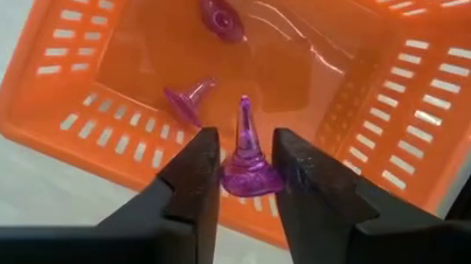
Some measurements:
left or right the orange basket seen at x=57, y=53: left
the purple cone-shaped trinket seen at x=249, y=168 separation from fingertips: 0.013 m
